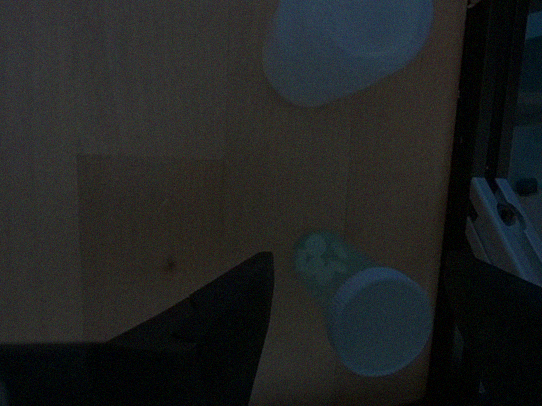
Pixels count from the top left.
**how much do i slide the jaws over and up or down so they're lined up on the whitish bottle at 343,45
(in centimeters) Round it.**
1 left, 6 up

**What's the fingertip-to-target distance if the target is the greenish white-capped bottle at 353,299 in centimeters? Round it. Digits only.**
2

